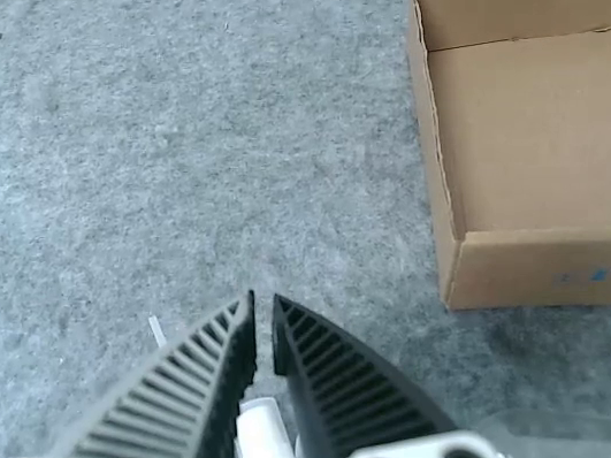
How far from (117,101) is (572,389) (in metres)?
0.280

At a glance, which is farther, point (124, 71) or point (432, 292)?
point (124, 71)

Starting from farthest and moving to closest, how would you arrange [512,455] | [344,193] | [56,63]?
[56,63], [344,193], [512,455]

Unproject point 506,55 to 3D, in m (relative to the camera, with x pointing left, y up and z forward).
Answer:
(-0.107, 0.092, 0.275)

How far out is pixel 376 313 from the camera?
21.4 cm

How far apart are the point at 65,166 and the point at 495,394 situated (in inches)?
9.85

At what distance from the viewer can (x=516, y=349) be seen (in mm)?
192

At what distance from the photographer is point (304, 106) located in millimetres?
285

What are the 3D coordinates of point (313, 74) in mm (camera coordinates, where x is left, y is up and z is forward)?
(-5, 89, 299)

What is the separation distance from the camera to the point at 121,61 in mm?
336

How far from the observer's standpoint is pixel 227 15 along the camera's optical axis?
341 mm

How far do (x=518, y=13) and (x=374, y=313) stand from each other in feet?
0.571

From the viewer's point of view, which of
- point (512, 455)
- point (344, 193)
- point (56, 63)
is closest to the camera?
point (512, 455)

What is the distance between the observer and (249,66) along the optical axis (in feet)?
1.022

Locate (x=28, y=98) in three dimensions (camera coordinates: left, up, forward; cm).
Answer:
(17.6, 8.3, 33.2)

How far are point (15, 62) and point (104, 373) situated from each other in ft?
0.805

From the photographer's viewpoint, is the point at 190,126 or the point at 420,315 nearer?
the point at 420,315

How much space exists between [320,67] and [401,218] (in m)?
0.116

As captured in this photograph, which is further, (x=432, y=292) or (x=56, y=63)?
(x=56, y=63)

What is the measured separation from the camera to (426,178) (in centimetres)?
24.3

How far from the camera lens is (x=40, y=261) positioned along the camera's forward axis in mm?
265

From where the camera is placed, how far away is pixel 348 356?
4.20 inches

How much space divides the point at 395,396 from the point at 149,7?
1.142ft
